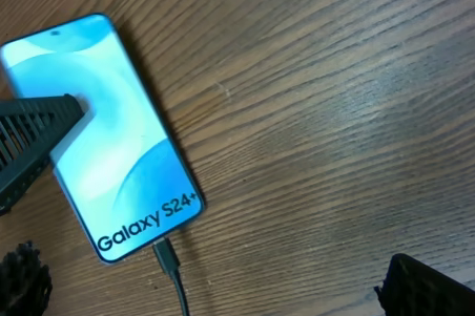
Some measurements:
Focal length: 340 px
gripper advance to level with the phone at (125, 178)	12.5 cm
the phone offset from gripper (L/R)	Left 6.5 cm
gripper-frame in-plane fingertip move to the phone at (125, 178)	Left 6.5 cm, then down 4.3 cm
